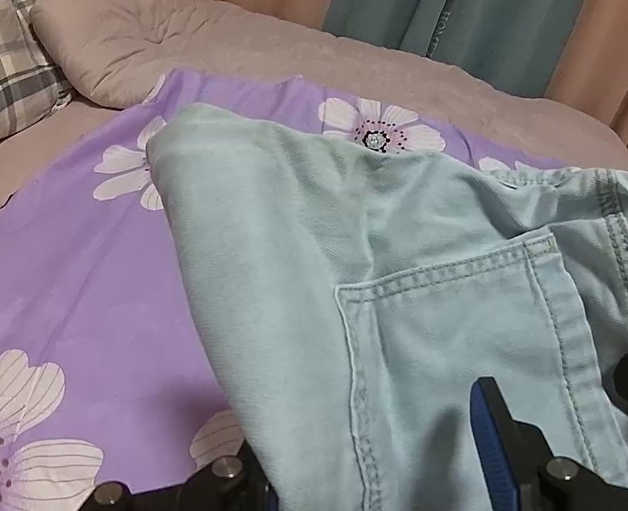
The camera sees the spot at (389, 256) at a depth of 5.4 inches.
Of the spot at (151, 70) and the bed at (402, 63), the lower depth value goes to the spot at (151, 70).
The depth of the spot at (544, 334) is 4.9 inches.
